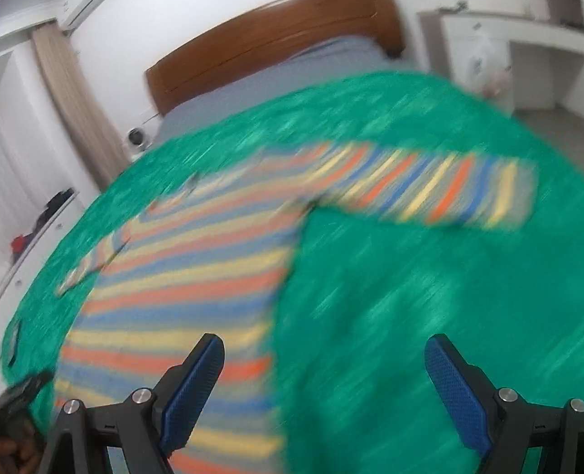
The 3D distance between the striped sweater located at (193, 267) and the green bedspread located at (478, 312) comes to 0.27 m.
From the look of it, the striped sweater located at (193, 267) is 0.29 m from the camera.
Along the camera's viewing axis, the green bedspread located at (478, 312) is 0.14 m out.
